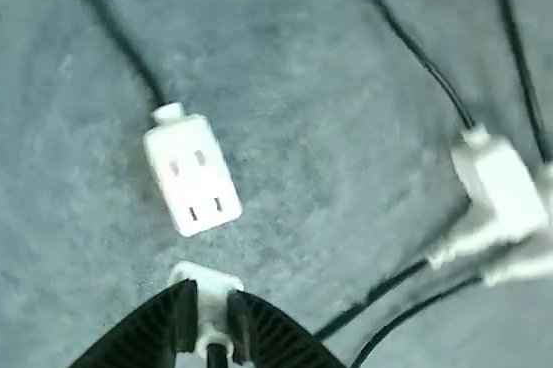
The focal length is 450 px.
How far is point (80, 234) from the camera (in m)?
0.21
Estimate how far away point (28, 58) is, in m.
0.19
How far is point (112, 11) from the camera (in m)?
0.19
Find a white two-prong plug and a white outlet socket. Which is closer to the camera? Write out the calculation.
White two-prong plug: pixel (204, 305), depth ≈ 12.8 cm
White outlet socket: pixel (191, 177), depth ≈ 19.2 cm
Compare the depths: 12.8 < 19.2
Answer: white two-prong plug
